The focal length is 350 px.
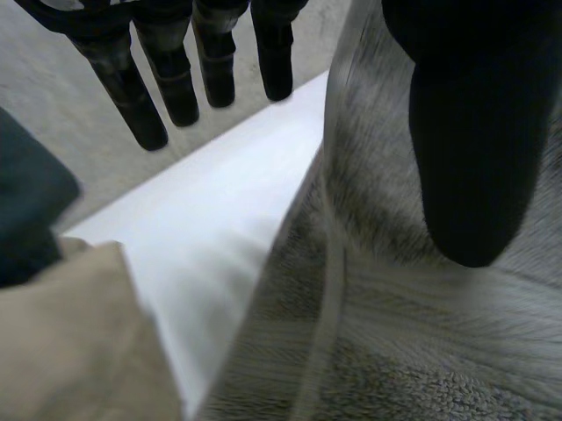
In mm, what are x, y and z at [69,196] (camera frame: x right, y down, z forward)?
(-120, -9, 194)

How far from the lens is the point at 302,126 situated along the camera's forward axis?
0.455 meters

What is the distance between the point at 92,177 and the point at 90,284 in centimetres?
45.7

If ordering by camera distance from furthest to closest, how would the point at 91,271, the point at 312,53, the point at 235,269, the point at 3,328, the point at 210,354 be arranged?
the point at 312,53 > the point at 235,269 > the point at 210,354 > the point at 91,271 > the point at 3,328

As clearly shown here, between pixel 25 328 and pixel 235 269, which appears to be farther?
pixel 235 269

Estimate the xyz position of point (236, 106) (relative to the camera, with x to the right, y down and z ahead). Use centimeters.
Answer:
(-8.6, -20.3, 65.1)

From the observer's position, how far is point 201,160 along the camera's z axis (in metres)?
0.540

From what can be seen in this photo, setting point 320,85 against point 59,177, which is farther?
point 320,85

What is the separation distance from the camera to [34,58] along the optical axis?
47.5 centimetres

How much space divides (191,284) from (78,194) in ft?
0.312

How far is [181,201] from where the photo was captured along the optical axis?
412 millimetres

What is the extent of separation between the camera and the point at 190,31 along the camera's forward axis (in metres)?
0.575

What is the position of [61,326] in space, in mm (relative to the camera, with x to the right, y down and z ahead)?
(-85, 44, 131)

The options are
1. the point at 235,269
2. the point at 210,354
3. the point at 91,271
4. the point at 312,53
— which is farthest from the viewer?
the point at 312,53

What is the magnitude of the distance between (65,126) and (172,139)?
160 mm

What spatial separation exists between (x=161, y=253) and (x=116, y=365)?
0.182 m

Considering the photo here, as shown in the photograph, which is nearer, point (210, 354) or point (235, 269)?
point (210, 354)

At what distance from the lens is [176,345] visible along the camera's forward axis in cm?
20.2

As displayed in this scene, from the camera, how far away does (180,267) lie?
27.5 centimetres

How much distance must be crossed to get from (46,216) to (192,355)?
10.7 cm

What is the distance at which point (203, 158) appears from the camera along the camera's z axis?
54.5 centimetres

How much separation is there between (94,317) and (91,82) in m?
0.493

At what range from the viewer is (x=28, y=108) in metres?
0.482
